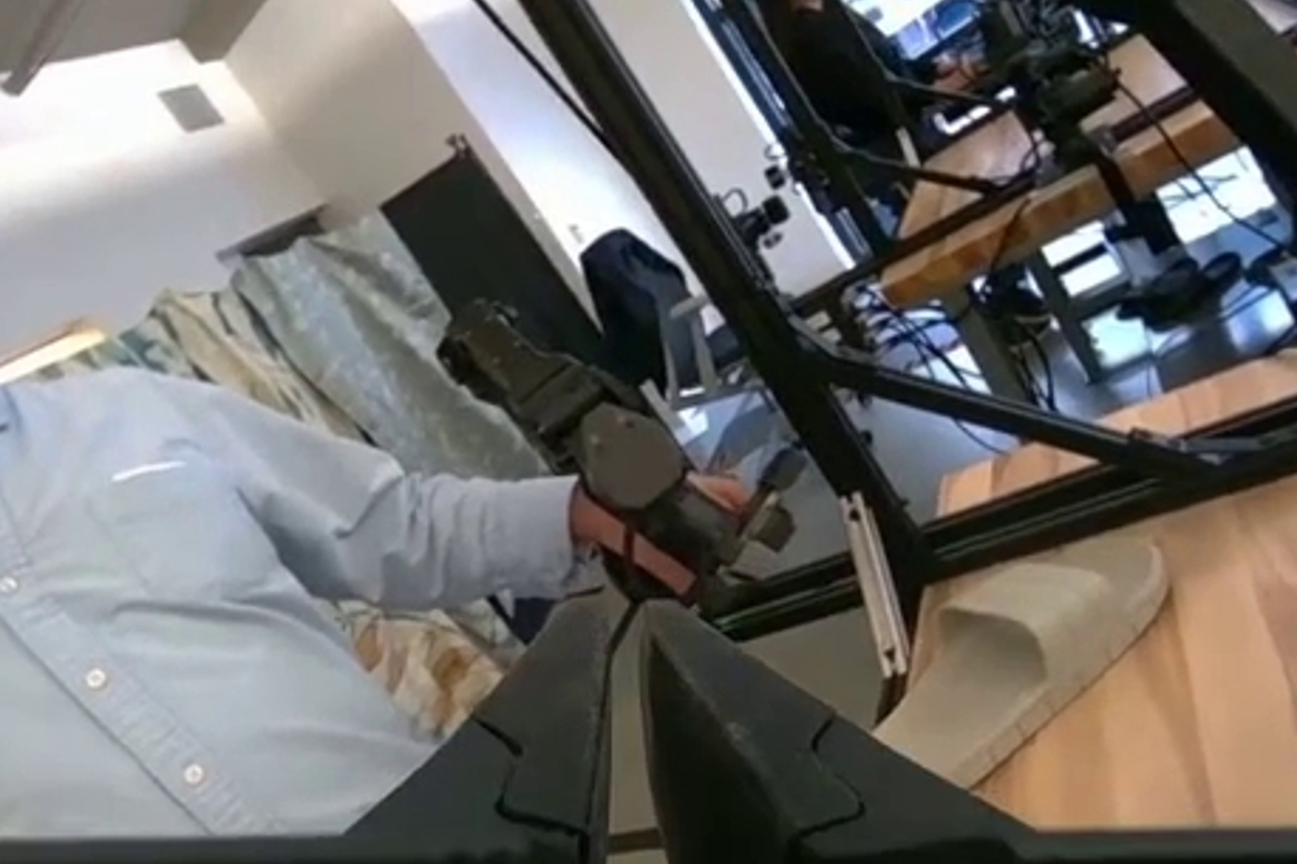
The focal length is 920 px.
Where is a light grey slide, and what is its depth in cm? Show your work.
Position in the image: (1043, 624)
Opposite edges: (968, 587), (1070, 701)
Apparent span = sqrt((1070 - 968)**2 + (701 - 587)**2) = 153 px
Physical span ~ 9.3 cm
Depth = focal length * physical span / apparent span = 920 * 9.3 / 153 = 55.9 cm
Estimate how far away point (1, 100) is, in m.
3.540
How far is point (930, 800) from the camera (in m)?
0.061
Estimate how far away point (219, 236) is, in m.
3.829
